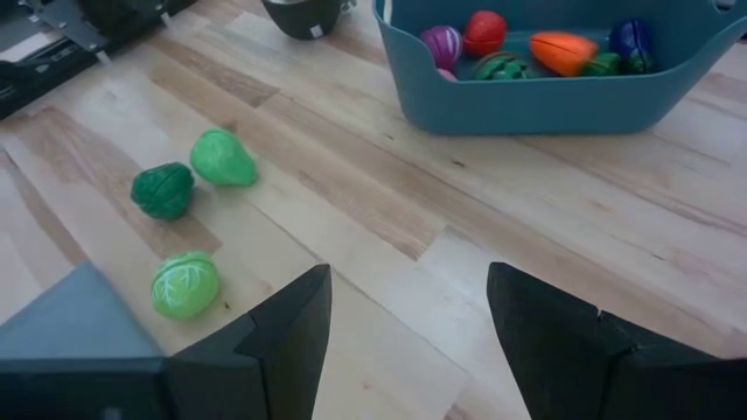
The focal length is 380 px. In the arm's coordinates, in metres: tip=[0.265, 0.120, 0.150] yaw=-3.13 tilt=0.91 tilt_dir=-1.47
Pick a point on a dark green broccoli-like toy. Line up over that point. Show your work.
Dark green broccoli-like toy: pixel (165, 182)
Where the gripper would land: (418, 372)
Error right in the picture ~ -0.214 m
Error up in the picture ~ 0.155 m
Picture right, in the arm's axes = (cos(yaw), sin(yaw)) = (cos(-3.13), sin(-3.13)) = (-1.000, -0.012)
Picture up, in the arm's axes = (-sin(yaw), cos(yaw)) = (0.012, -1.000)
Move = error right * picture right + error up * picture up = -0.214 * (-1.000, -0.012) + 0.155 * (0.012, -1.000) = (0.216, -0.152) m
Target = tip + move = (0.265, 0.120) + (0.216, -0.152) = (0.481, -0.032) m
Length of the move = sqrt(0.216**2 + (-0.152)**2) = 0.264 m
Lined up already (within 0.02 m)? 0.264 >= 0.02, so no
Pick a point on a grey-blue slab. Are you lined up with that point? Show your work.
Grey-blue slab: pixel (76, 324)
Where the gripper would land: (418, 372)
Error right in the picture ~ -0.266 m
Error up in the picture ~ 0.037 m
Picture right, in the arm's axes = (cos(yaw), sin(yaw)) = (cos(-3.13), sin(-3.13)) = (-1.000, -0.012)
Picture up, in the arm's axes = (-sin(yaw), cos(yaw)) = (0.012, -1.000)
Move = error right * picture right + error up * picture up = -0.266 * (-1.000, -0.012) + 0.037 * (0.012, -1.000) = (0.266, -0.034) m
Target = tip + move = (0.265, 0.120) + (0.266, -0.034) = (0.531, 0.086) m
Length of the move = sqrt(0.266**2 + (-0.034)**2) = 0.268 m
Lined up (within 0.02 m)? 0.268 >= 0.02, so no
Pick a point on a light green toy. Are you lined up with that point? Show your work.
Light green toy: pixel (184, 286)
Where the gripper would land: (418, 372)
Error right in the picture ~ -0.165 m
Error up in the picture ~ 0.056 m
Picture right, in the arm's axes = (cos(yaw), sin(yaw)) = (cos(-3.13), sin(-3.13)) = (-1.000, -0.012)
Picture up, in the arm's axes = (-sin(yaw), cos(yaw)) = (0.012, -1.000)
Move = error right * picture right + error up * picture up = -0.165 * (-1.000, -0.012) + 0.056 * (0.012, -1.000) = (0.166, -0.054) m
Target = tip + move = (0.265, 0.120) + (0.166, -0.054) = (0.431, 0.066) m
Length of the move = sqrt(0.166**2 + (-0.054)**2) = 0.175 m
Lined up (within 0.02 m)? 0.175 >= 0.02, so no
